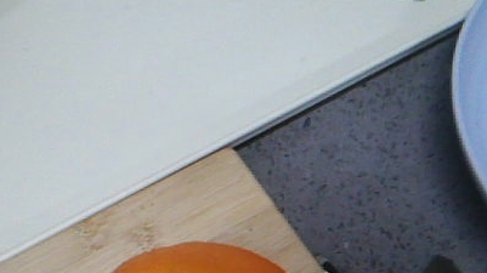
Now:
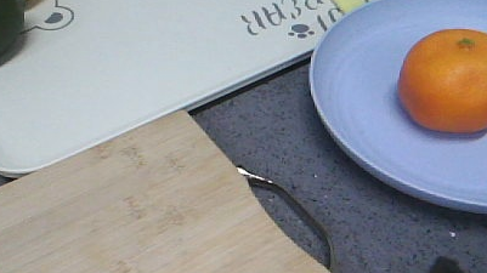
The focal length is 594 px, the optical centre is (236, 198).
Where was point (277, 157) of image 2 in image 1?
[388, 235]
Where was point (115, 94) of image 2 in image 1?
[119, 104]
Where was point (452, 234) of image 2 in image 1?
out of view
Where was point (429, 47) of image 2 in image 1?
out of view
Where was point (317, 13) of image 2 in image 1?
out of view
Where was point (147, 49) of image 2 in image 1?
[170, 18]
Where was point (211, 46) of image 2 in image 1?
[273, 15]
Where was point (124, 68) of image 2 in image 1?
[133, 55]
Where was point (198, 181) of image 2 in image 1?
out of view
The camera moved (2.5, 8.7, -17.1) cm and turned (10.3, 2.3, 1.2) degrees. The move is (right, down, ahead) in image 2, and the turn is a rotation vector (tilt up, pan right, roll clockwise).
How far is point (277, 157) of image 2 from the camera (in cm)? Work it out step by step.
In image 1: (388, 235)
Lens distortion: small
Without the rotation = (388, 235) rotated by (-10.3, -2.3, -1.2) degrees = (368, 341)
Shift in y = 341 − 157 = 184 px
Pixels from centre = 341 − 198 = 143 px
Depth = (focal length × move down − pixels from centre × move ahead) / shift = (594 × 8.7 − 143 × (-17.1)) / 184 = (5167.8 − (-2445.3)) / 184 = 7613.1 / 184 = 41.4 cm
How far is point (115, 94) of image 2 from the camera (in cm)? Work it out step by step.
In image 1: (119, 104)
Lens distortion: small
Without the rotation = (119, 104) rotated by (-10.3, -2.3, -1.2) degrees = (95, 214)
Shift in y = 214 − 94 = 120 px
Pixels from centre = 214 − 198 = 16 px
Depth = (focal length × move down − pixels from centre × move ahead) / shift = (594 × 8.7 − 16 × (-17.1)) / 120 = (5167.8 − (-273.6)) / 120 = 5441.4 / 120 = 45.3 cm
